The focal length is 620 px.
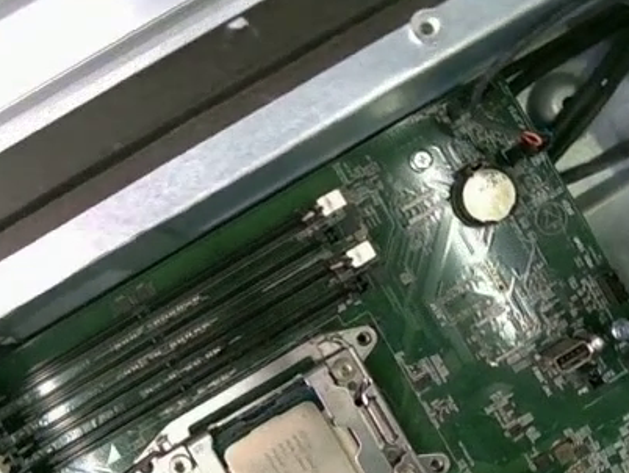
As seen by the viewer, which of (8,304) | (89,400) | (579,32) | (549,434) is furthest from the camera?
(579,32)

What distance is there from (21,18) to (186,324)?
0.472 feet

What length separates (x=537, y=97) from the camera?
0.263 m

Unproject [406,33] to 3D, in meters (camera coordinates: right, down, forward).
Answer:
(0.012, -0.027, 0.085)

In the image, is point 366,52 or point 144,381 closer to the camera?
point 366,52

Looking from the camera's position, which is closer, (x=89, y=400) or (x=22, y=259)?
(x=22, y=259)

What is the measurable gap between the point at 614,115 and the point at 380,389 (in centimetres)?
14.9

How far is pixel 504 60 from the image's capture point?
0.241 meters

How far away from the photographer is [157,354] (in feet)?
0.730

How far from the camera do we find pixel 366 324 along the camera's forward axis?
23.4 cm

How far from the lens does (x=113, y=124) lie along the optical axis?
0.079 meters

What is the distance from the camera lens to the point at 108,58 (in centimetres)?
25.4

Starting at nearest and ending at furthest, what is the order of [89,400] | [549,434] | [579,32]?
[89,400] → [549,434] → [579,32]

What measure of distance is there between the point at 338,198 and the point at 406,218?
1.34 inches

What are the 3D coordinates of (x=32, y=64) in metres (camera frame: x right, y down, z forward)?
(-0.115, -0.070, 0.249)

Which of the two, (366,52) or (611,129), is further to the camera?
(611,129)

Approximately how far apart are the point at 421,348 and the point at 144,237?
6.74 inches

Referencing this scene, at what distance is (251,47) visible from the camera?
3.21 inches

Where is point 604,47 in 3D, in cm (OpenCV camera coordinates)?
(11.6, -7.5, 26.6)

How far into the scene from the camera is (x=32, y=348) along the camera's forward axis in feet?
0.711

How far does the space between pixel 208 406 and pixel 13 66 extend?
0.158m

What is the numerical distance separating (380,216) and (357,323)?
4.1cm

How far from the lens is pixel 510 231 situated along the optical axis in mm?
243
